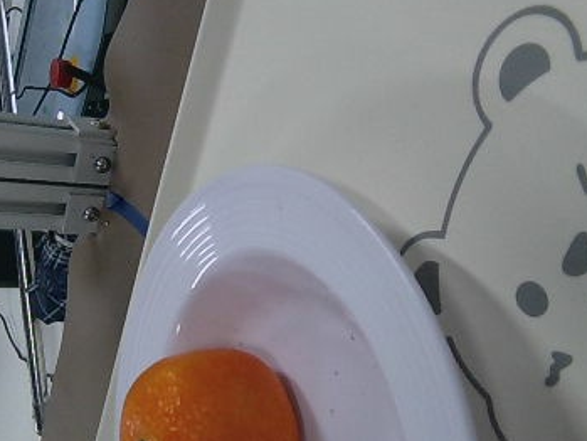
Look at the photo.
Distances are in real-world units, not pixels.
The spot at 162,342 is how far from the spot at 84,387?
Approx. 18.4 centimetres.
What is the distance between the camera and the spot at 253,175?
Approx. 27.2 centimetres.
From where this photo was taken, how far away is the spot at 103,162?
Approx. 45.4 centimetres.
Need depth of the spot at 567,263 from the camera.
Approx. 20.6 centimetres.
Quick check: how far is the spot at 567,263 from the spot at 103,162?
Approx. 31.1 centimetres.
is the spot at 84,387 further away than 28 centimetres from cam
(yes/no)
Yes.
